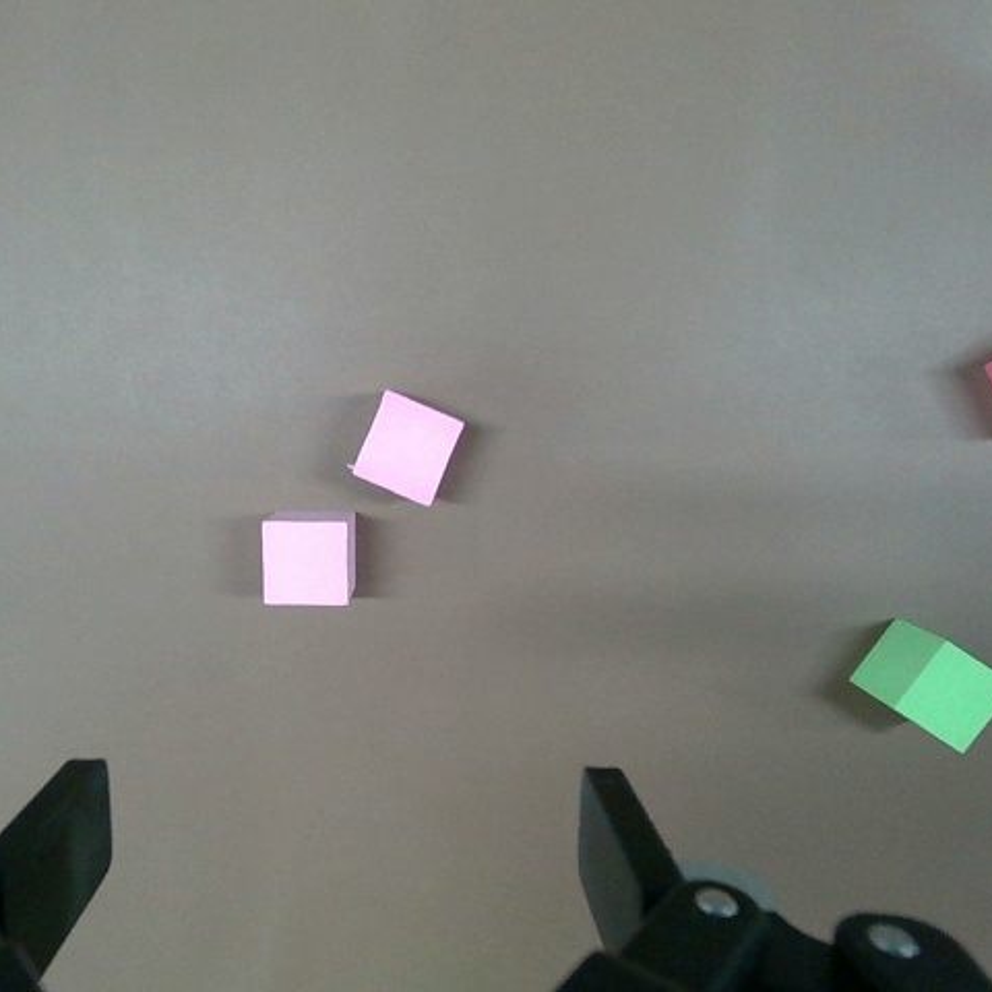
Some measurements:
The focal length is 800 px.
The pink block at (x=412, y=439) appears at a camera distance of 54.6 cm.
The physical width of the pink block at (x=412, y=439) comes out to 5.5 cm.
